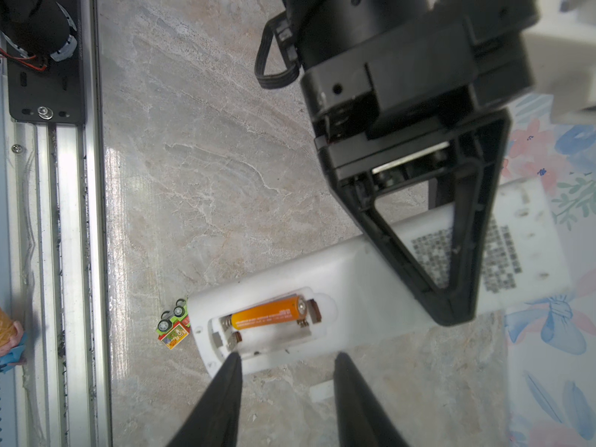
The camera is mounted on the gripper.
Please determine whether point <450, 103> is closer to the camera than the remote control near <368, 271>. Yes
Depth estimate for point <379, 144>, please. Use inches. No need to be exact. 4 inches
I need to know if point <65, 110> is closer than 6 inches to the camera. No
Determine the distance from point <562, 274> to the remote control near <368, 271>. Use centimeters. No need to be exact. 8 centimeters
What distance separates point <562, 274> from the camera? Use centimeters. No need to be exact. 11 centimeters
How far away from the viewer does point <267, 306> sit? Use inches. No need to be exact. 5 inches
